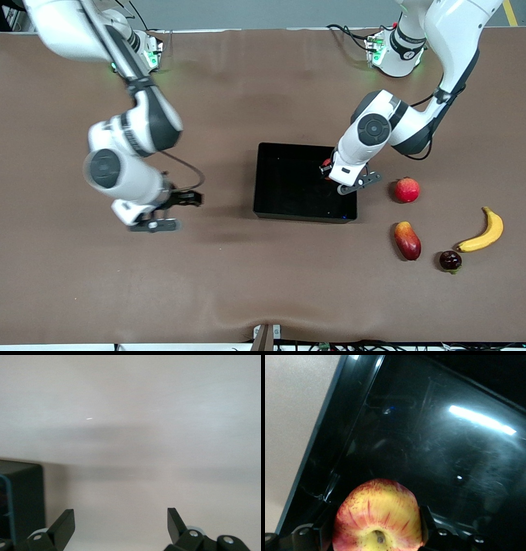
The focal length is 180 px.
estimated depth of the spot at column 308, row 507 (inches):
7.7
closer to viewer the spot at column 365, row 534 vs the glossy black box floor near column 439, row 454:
spot at column 365, row 534
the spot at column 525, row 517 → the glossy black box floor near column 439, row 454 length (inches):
6.0
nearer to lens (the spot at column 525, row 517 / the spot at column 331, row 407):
spot at column 331, row 407
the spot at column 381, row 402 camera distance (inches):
8.3
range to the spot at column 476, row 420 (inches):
8.5
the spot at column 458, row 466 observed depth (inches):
9.1
